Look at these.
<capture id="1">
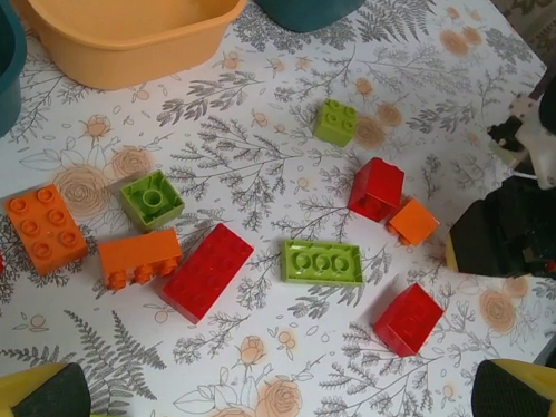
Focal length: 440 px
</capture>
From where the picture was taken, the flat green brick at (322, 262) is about 33.5 centimeters away.
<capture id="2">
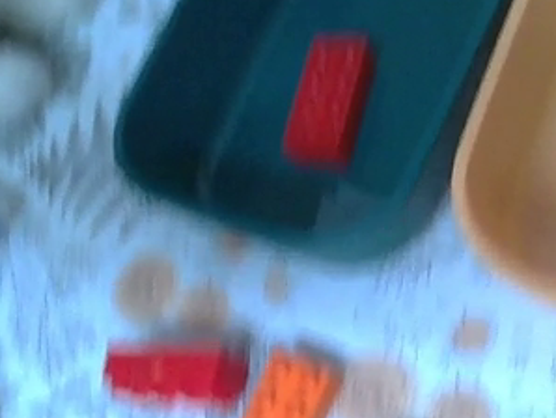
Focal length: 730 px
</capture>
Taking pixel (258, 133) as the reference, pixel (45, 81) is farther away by 8.0 centimeters.
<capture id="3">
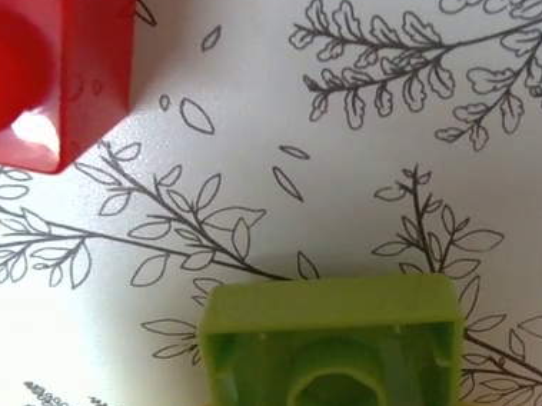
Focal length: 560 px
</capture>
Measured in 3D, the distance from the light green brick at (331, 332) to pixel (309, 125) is 2.7 centimeters.
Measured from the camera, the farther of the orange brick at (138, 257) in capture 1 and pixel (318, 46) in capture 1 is pixel (318, 46) in capture 1.
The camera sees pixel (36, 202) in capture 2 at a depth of 47.1 centimeters.
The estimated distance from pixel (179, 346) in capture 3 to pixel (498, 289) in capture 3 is 4.8 centimeters.
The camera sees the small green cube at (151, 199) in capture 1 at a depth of 30.0 centimeters.
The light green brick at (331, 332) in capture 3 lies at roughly 7.3 centimeters from the camera.
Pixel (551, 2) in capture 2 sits 32.0 centimeters from the camera.
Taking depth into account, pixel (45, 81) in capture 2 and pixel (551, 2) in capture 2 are 32.1 centimeters apart.
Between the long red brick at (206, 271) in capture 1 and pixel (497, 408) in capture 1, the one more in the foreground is pixel (497, 408) in capture 1.
